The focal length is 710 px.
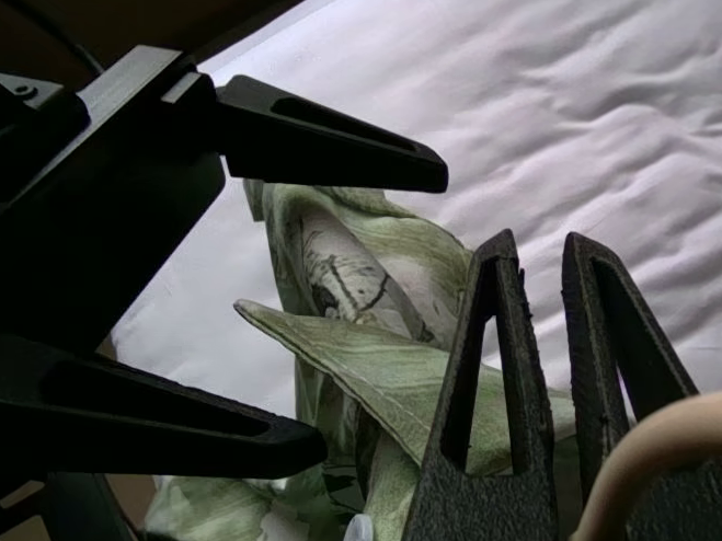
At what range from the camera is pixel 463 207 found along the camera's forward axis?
21.49 inches

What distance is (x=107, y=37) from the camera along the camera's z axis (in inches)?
61.50

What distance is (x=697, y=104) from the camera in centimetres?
52.0

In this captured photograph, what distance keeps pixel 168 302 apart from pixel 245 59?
0.231m

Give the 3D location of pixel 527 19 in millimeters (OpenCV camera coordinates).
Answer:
(143, -218, 593)

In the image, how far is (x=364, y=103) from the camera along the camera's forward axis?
61.2 centimetres

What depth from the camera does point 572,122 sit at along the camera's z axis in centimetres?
54.7

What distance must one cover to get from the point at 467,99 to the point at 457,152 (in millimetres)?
51

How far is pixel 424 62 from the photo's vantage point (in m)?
0.608

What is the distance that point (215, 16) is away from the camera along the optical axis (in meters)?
1.673

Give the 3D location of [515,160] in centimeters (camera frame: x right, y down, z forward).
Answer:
(12.3, -8.8, 54.9)

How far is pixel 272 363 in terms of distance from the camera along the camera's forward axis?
54.9 cm

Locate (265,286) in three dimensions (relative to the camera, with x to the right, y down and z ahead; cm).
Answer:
(-7.3, 1.3, 57.5)

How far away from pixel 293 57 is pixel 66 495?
403 mm

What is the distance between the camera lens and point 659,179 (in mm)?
506
